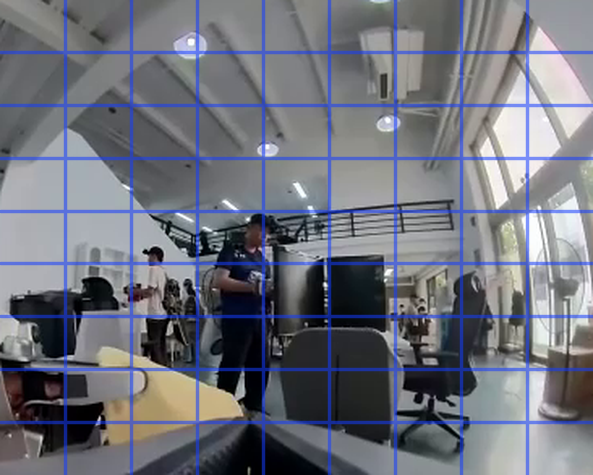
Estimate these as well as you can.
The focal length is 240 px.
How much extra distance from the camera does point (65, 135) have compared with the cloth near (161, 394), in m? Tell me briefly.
2.47 m farther.

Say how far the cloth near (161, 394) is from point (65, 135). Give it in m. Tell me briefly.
Looks like 4.38 m.

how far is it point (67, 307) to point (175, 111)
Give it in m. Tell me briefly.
Just about 5.51 m.

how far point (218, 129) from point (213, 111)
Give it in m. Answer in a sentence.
That's roughly 0.77 m.

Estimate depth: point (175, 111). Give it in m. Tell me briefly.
Looks like 5.42 m.

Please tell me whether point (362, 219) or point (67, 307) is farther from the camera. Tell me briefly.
Looks like point (362, 219).

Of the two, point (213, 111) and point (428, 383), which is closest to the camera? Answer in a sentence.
Pretty sure it's point (428, 383).

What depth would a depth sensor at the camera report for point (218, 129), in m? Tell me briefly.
About 6.24 m.

